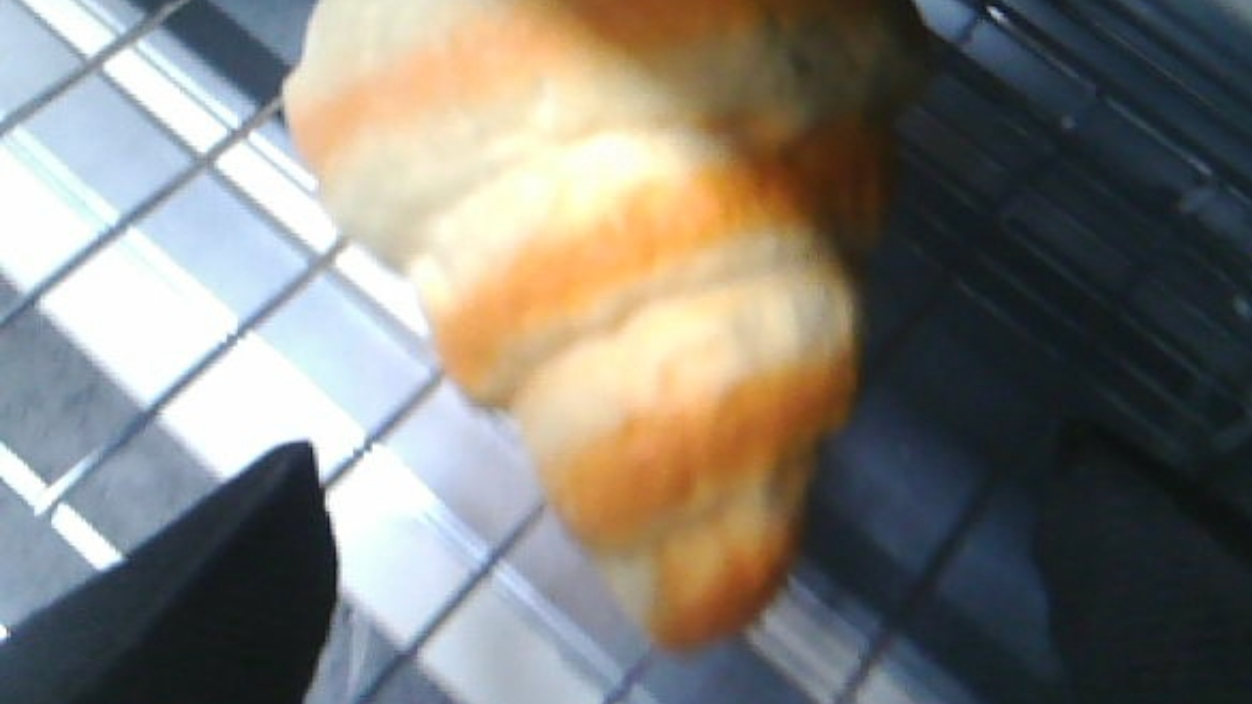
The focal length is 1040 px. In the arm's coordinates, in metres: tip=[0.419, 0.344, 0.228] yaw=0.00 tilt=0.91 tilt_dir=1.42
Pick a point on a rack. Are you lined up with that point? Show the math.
Rack: at (191, 268)
Where the gripper would land if lowered straight down: (676, 545)
Offset right in the image ≈ -0.077 m
Offset up in the image ≈ 0.058 m
Image right, in the arm's axes = (cos(yaw), sin(yaw)) = (cos(0.00), sin(0.00)) = (1.000, 0.000)
Image up, in the arm's axes = (-sin(yaw), cos(yaw)) = (0.000, 1.000)
Move = offset right × image right + offset up × image up = -0.077 × (1.000, 0.000) + 0.058 × (0.000, 1.000) = (-0.077, 0.058) m
Goal = tip + move = (0.419, 0.344) + (-0.077, 0.058) = (0.342, 0.402) m
Length of the move = √((-0.077)² + 0.058²) = 0.096 m
Lined up (within 0.02 m)? 0.096 ≥ 0.02, so no
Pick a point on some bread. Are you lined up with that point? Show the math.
Bread: at (602, 206)
Where the gripper would land if lowered straight down: (676, 545)
Offset right in the image ≈ -0.012 m
Offset up in the image ≈ 0.035 m
Image right, in the arm's axes = (cos(yaw), sin(yaw)) = (cos(0.00), sin(0.00)) = (1.000, 0.000)
Image up, in the arm's axes = (-sin(yaw), cos(yaw)) = (0.000, 1.000)
Move = offset right × image right + offset up × image up = -0.012 × (1.000, 0.000) + 0.035 × (0.000, 1.000) = (-0.012, 0.035) m
Goal = tip + move = (0.419, 0.344) + (-0.012, 0.035) = (0.407, 0.379) m
Length of the move = √((-0.012)² + 0.035²) = 0.037 m
Lined up (within 0.02 m)? 0.037 ≥ 0.02, so no
